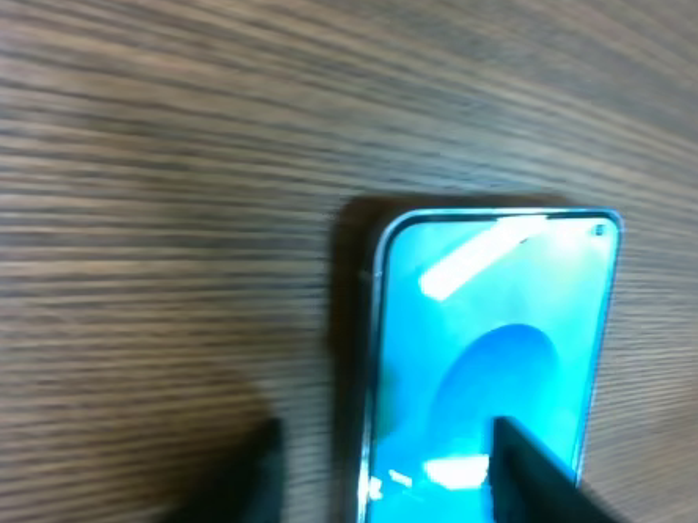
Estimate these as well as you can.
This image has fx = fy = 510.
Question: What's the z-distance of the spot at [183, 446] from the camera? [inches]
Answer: Approximately 3.5 in

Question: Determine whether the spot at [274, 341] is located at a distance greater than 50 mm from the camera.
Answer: Yes

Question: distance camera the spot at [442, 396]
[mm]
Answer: Approximately 101 mm

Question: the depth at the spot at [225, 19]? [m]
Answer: Approximately 0.077 m

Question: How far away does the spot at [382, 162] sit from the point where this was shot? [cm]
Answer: Approximately 9.6 cm

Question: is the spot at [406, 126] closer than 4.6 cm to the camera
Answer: No

